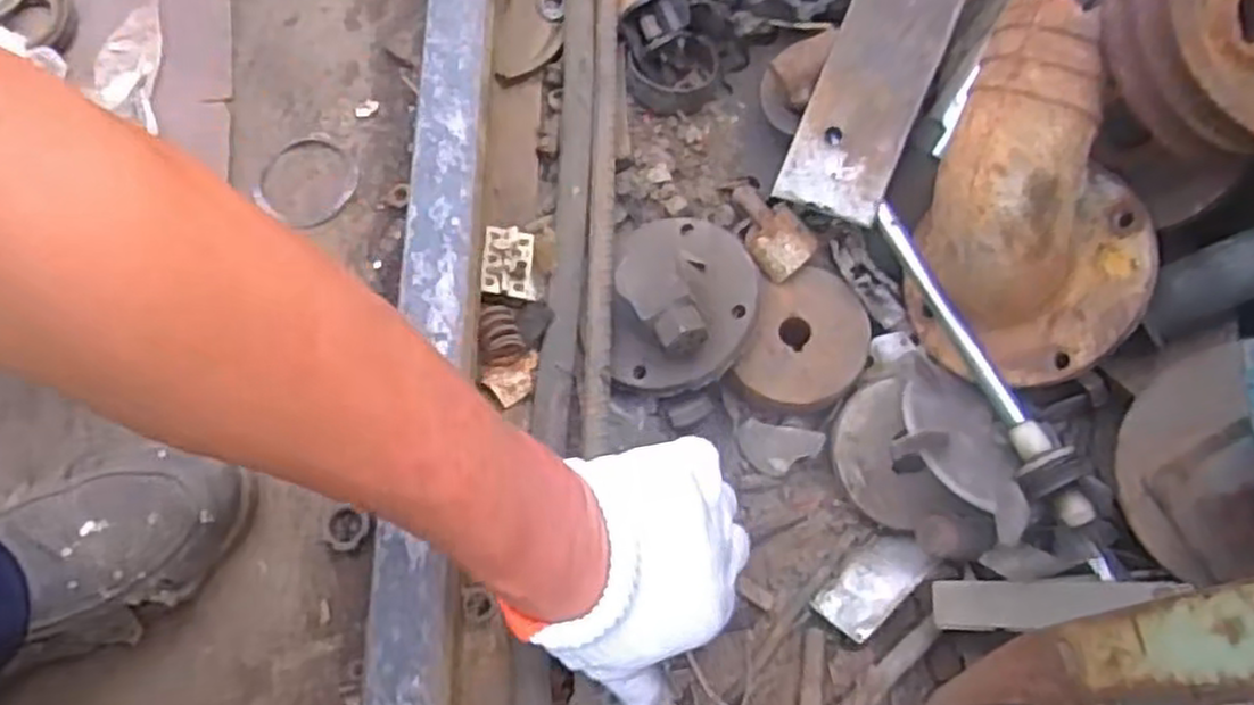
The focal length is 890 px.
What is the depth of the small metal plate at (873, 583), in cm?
48.4
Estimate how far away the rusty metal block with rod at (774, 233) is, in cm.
53.3
